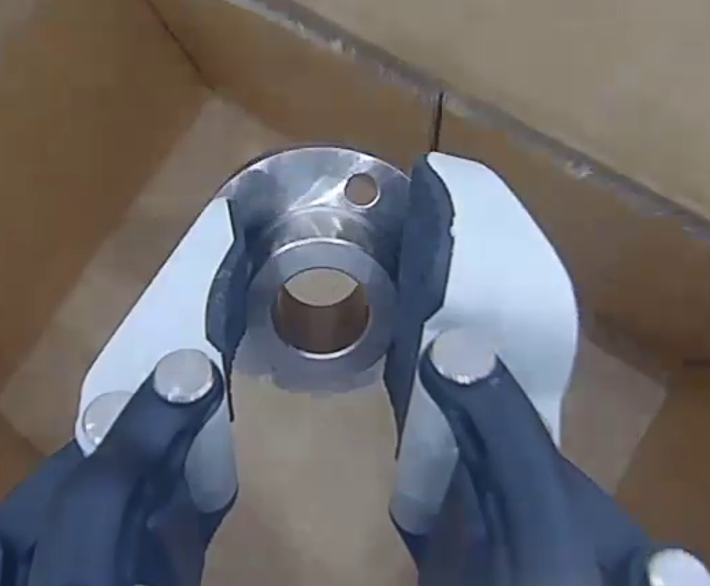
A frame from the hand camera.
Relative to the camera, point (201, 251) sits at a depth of eleven centimetres.
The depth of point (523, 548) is seven centimetres.
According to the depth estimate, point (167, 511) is eight centimetres from the camera.
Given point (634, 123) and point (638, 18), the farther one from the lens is point (634, 123).
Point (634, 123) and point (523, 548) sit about fourteen centimetres from each other.
